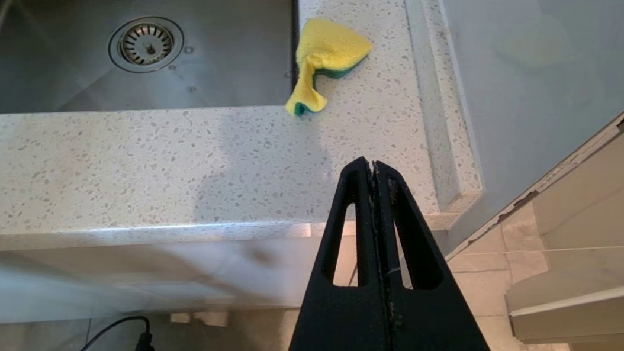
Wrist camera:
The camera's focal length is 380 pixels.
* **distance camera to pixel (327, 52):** 32.6 centimetres
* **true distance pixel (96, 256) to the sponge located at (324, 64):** 26.3 centimetres
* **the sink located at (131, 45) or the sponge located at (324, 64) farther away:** The sink
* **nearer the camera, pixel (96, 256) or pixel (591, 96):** Pixel (591, 96)
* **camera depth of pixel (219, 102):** 58.7 centimetres
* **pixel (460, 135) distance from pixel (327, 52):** 13.1 centimetres
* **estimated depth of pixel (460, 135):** 28.6 centimetres
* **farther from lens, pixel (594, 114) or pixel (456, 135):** Pixel (456, 135)
